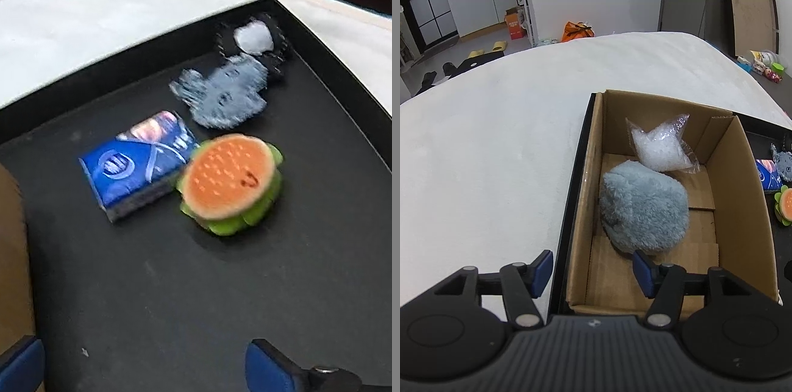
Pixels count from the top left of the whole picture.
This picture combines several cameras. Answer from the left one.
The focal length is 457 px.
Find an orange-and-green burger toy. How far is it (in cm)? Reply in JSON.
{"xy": [231, 185], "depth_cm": 22.0}
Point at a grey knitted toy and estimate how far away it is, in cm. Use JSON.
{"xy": [225, 93], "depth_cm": 26.9}
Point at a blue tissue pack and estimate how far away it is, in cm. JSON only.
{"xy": [139, 163], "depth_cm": 25.7}
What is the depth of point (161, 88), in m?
0.317
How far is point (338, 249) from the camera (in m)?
0.212
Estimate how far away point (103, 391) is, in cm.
21.0
